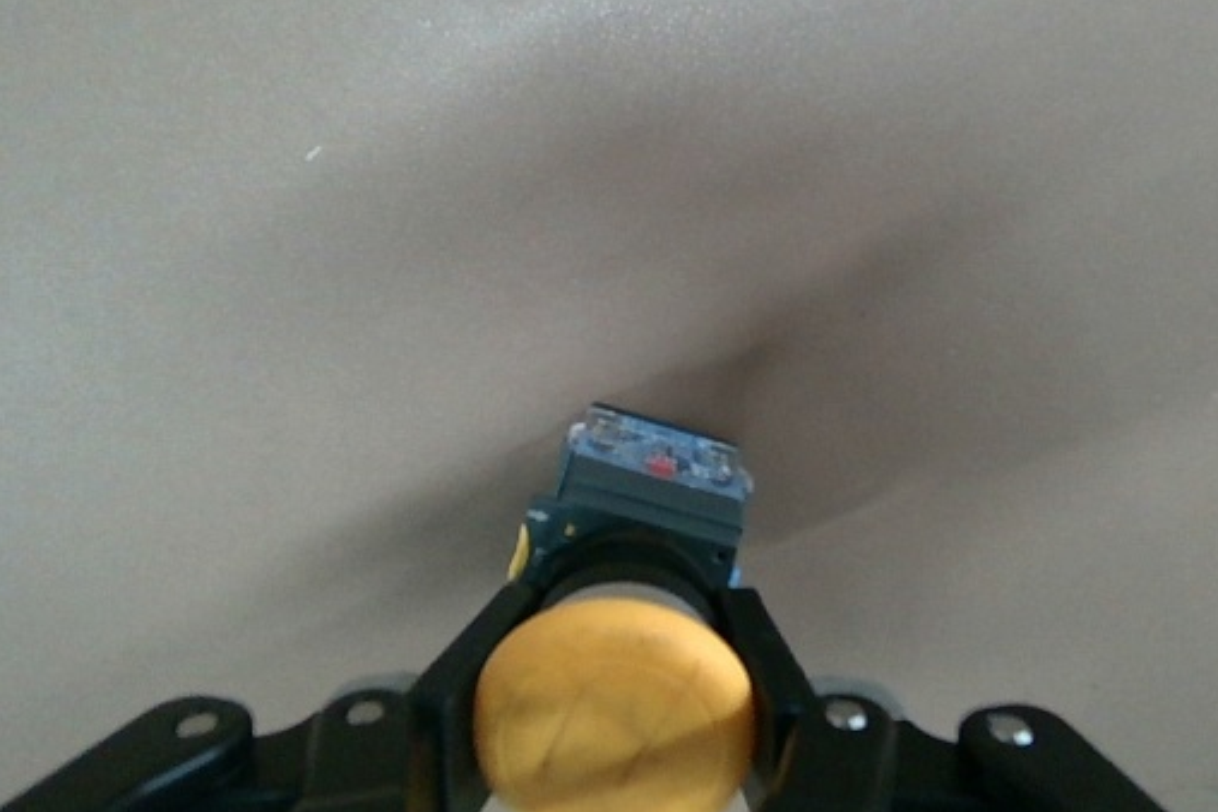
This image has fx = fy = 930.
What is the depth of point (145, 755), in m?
0.101
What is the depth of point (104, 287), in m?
0.185
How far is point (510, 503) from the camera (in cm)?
19.8
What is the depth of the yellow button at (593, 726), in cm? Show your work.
Physical size ≈ 3.6 cm
Edges: (476, 726), (753, 726)
Size in pixels = 753 − 476 = 277 px
Distance from the camera = focal length × physical size / size in pixels = 930 × 3.6 / 277 = 12.1 cm
